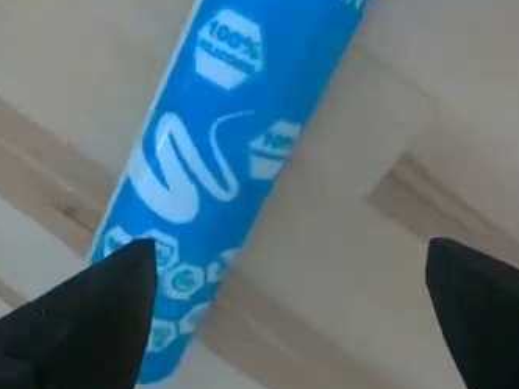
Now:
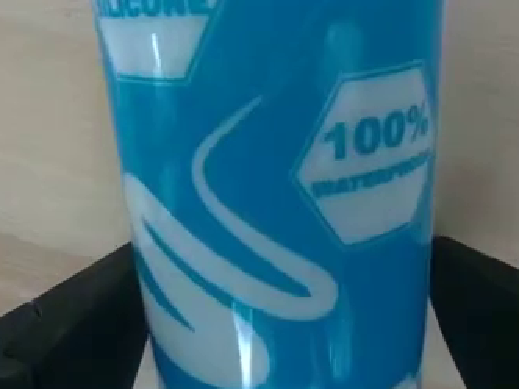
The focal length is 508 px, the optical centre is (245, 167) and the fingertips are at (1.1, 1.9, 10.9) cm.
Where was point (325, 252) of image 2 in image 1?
[242, 177]
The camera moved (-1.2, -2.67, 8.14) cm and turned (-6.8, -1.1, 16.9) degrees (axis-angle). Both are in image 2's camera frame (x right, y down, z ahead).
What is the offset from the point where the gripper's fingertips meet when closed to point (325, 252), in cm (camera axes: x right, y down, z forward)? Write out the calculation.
Match in image 1: (242, 177)
Lens distortion: small
Without the rotation = (242, 177) rotated by (6.8, 1.1, -16.9) degrees = (246, 116)
Disparity in y = 116 - 252 = -136 px
Pixels from centre = 116 - 167 = -51 px
Depth = (focal length * move down - pixels from centre * move ahead) / disparity = (508 * (-2.67) - (-51) * 8.14) / (-136) = (-1356.36 - (-415.14)) / (-136) = -941.22 / (-136) = 6.9 cm
Right of the camera = (x - centre x) * depth / focal length = (325 - 245) * 6.9 / 508 = 1.1 cm
Down from the camera = (y - centre y) * depth / focal length = (252 - 167) * 6.9 / 508 = 1.2 cm
From the fingertips = (right, down, depth) - fingertips = (1.1, 1.2, 6.9) - (1.1, 1.9, 10.9) = (0.0, -0.7, -4.0) cm
If I closed now, would that point be between the fingertips? no
